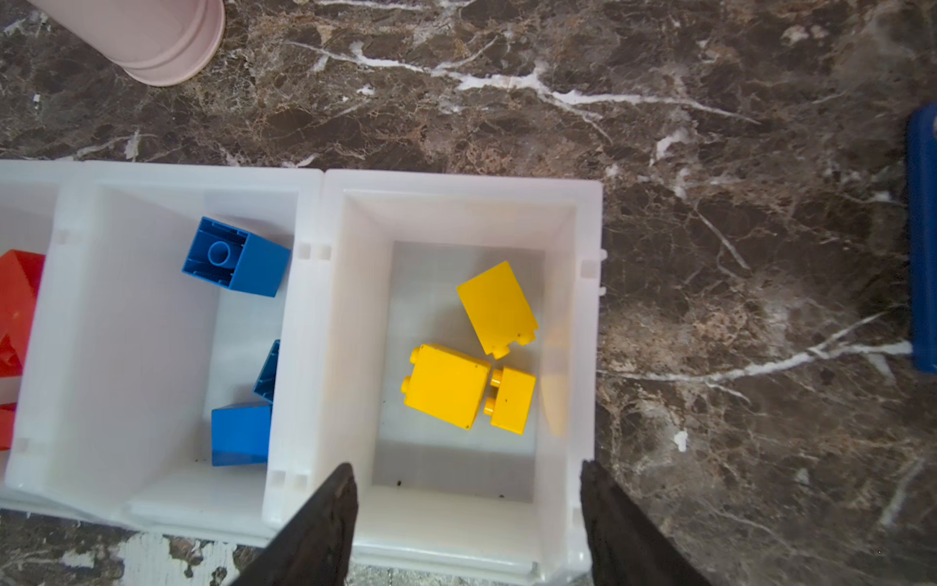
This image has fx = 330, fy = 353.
Q1. Going to the blue lego at <238, 422> and then back again, does the gripper move leftward first, in the camera's view?
A1. yes

Q2. Suppose the yellow brick at <509, 408> is moved to where the blue brick at <265, 383> now sits. Which way does it go in the image, right or left?
A2. left

Q3. Were the blue brick at <265, 383> moved across to the gripper's other side, would it appear right of the gripper in the image?
A3. yes

Q4. If a robot asked for the item further left, in the camera's view, chose wrongly, which did it take, the yellow brick at <509, 408> or the blue lego at <238, 422>?
A4. the yellow brick

